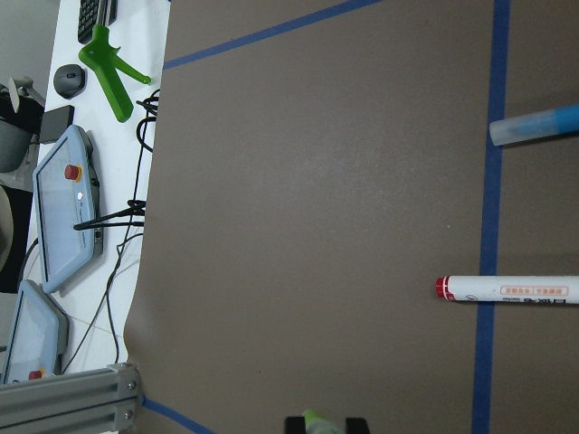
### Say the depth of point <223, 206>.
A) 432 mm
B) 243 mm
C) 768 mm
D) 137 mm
A)

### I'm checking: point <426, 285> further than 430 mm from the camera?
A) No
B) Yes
A)

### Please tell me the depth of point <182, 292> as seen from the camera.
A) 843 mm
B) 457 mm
B)

